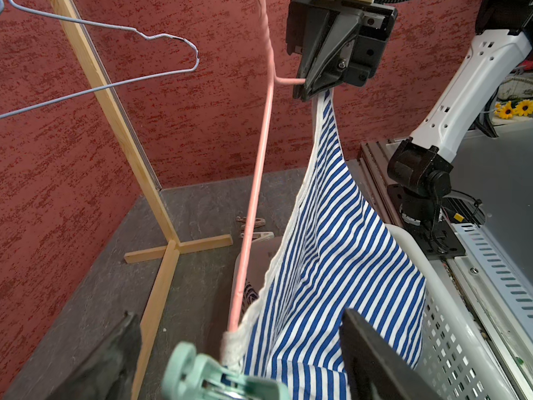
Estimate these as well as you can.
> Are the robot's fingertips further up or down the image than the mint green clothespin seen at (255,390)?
up
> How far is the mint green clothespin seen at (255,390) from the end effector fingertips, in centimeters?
1.9 cm
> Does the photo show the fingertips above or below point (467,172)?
below
